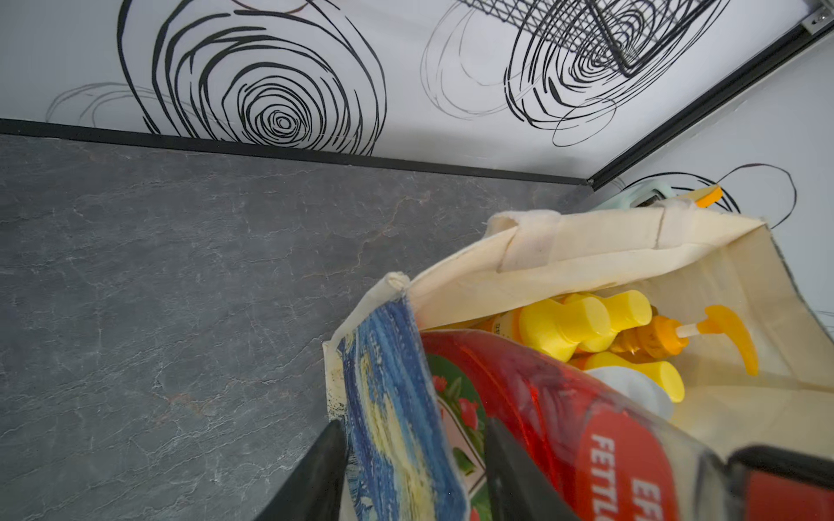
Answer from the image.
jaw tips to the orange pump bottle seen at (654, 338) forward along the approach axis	146 mm
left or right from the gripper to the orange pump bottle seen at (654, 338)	right
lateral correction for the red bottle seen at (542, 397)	42 mm right
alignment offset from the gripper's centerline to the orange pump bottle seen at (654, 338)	219 mm right; 89 mm down
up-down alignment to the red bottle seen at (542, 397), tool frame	9 mm up
